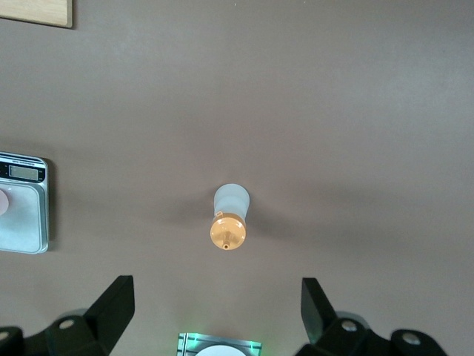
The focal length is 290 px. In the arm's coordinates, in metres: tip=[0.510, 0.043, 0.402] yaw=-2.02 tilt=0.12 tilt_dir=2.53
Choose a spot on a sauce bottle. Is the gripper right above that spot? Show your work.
Sauce bottle: at (229, 217)
Spot straight below the gripper: (228, 215)
Offset right in the image: about 0.000 m
Offset up in the image: about -0.003 m
Image right, in the arm's axes = (cos(yaw), sin(yaw)) = (cos(-2.02), sin(-2.02)) = (-0.434, -0.901)
Image up, in the arm's axes = (-sin(yaw), cos(yaw)) = (0.901, -0.434)
Move = offset right * image right + offset up * image up = 0.000 * (-0.434, -0.901) + (-0.003) * (0.901, -0.434) = (-0.003, 0.001) m
Goal = tip + move = (0.510, 0.043) + (-0.003, 0.001) = (0.507, 0.044) m
Length of the move = sqrt((-0.003)^2 + 0.001^2) = 0.003 m
Lined up (within 0.02 m)? 0.003 < 0.02, so yes
